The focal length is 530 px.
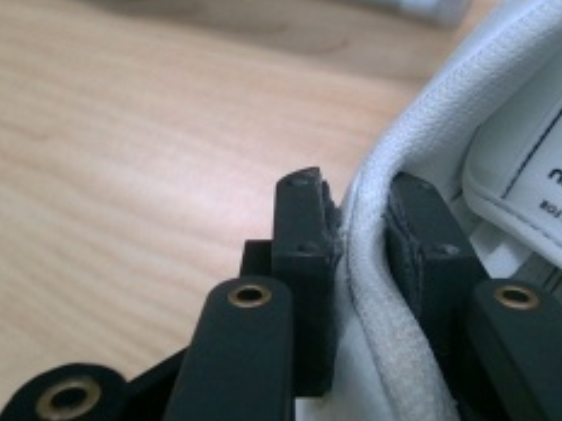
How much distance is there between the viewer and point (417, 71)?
9.05 inches

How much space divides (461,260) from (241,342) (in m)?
0.034

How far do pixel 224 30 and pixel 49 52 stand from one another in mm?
97

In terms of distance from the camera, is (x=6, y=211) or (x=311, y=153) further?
(x=6, y=211)

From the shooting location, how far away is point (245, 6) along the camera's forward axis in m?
0.266

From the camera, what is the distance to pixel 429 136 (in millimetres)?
106

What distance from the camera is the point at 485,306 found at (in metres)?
0.069

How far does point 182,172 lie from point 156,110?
3.9 centimetres

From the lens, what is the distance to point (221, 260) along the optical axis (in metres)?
0.218

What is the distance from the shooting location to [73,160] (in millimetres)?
253

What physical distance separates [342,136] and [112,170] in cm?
10.7

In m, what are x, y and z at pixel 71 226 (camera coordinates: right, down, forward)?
(-0.093, 0.007, 0.239)

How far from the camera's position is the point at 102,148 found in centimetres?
25.2

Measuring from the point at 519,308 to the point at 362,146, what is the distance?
0.523 feet

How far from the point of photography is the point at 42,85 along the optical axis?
27.5 centimetres

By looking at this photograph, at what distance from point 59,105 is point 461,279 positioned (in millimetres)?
244

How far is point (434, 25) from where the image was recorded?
0.777 ft

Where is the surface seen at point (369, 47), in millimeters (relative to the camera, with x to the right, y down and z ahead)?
(41, -76, 240)

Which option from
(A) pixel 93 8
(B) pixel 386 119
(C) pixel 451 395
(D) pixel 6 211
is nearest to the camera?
(C) pixel 451 395

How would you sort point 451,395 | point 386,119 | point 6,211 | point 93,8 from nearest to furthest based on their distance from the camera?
point 451,395
point 386,119
point 6,211
point 93,8

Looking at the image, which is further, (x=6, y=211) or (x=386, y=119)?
(x=6, y=211)

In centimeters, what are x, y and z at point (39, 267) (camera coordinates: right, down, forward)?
(-10.4, 2.4, 23.5)

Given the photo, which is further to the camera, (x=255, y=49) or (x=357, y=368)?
(x=255, y=49)
